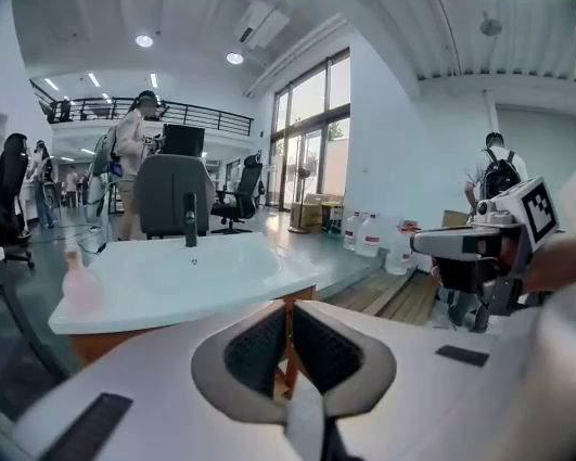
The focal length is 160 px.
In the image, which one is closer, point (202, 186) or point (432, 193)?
point (202, 186)

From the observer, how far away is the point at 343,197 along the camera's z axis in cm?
324.7

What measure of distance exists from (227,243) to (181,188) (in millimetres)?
429

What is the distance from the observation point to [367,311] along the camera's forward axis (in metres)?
1.11

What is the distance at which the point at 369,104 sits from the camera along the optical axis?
2.30m

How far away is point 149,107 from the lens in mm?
3580

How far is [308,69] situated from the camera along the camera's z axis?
3.61 metres

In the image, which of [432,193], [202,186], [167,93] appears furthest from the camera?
[167,93]

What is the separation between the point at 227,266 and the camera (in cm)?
45.9

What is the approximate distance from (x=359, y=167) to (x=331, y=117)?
1.66 meters

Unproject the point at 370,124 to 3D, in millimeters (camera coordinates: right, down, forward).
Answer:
(1463, -1857, 2382)

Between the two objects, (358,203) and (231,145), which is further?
(231,145)

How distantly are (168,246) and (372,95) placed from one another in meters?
3.58

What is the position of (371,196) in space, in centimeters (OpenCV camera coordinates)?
(141.7, -55.9, 257.0)

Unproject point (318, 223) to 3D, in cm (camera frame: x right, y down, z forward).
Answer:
(63.1, -13.2, 336.5)

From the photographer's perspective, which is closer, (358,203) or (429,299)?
(429,299)

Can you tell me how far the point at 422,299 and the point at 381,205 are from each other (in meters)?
1.58

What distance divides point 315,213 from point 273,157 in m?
3.13

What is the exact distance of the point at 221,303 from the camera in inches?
11.40

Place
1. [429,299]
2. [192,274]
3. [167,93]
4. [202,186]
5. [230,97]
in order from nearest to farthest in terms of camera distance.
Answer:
1. [192,274]
2. [202,186]
3. [429,299]
4. [167,93]
5. [230,97]

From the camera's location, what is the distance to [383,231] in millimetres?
1904

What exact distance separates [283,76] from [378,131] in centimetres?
418.8

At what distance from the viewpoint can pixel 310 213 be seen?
10.524 ft
